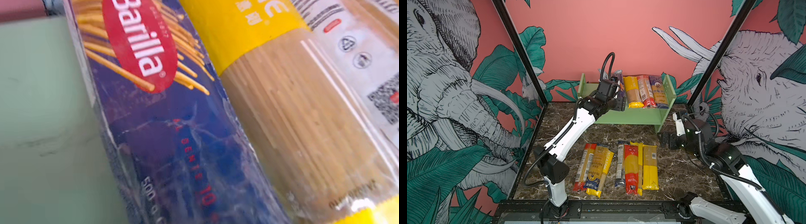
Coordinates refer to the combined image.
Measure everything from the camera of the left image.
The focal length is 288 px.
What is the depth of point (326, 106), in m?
0.16
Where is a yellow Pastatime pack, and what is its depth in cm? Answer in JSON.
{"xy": [255, 22], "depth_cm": 18.7}
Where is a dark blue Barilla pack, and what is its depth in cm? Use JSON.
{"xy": [168, 137], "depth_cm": 13.2}
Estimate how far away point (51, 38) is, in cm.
20.5
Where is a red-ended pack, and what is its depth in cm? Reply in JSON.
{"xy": [389, 89], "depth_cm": 17.6}
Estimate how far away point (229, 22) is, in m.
0.19
